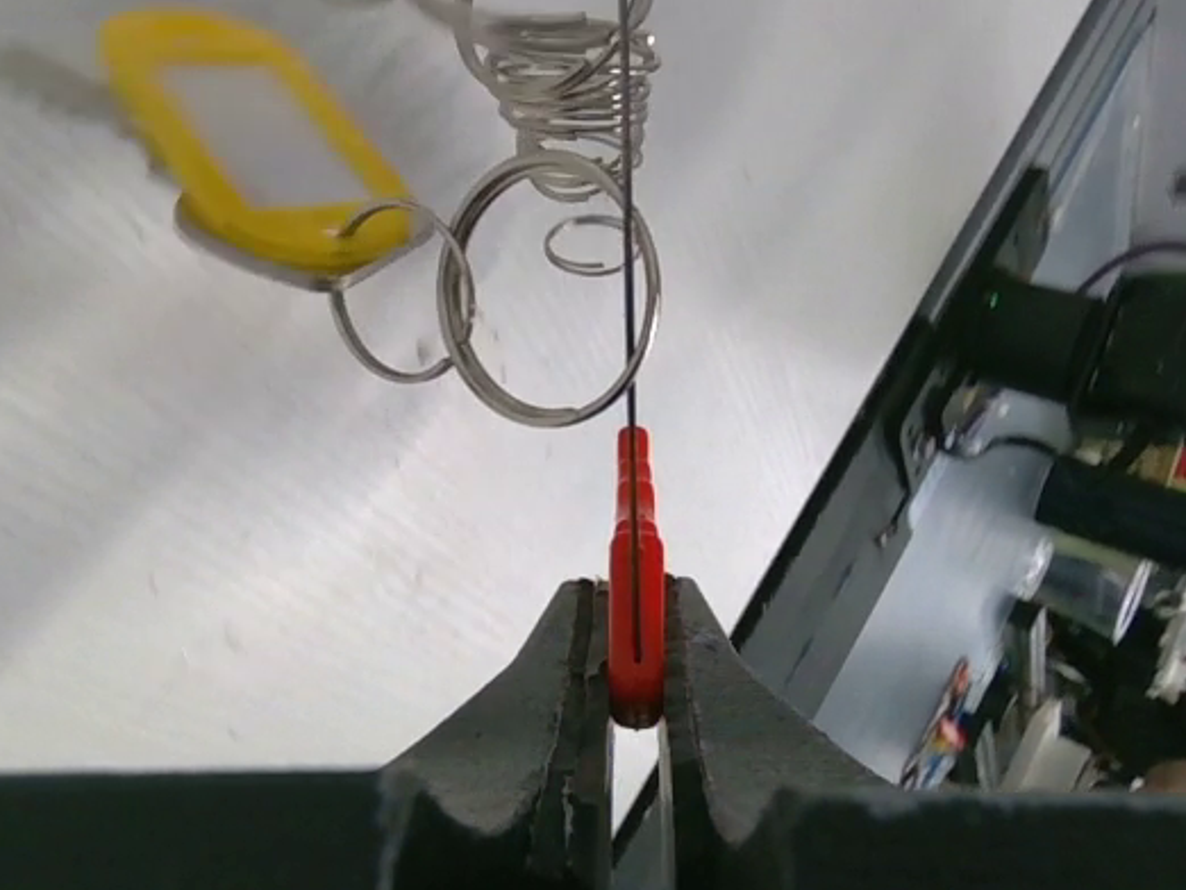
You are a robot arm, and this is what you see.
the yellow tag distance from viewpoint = 7.6 inches
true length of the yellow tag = 2.5 inches
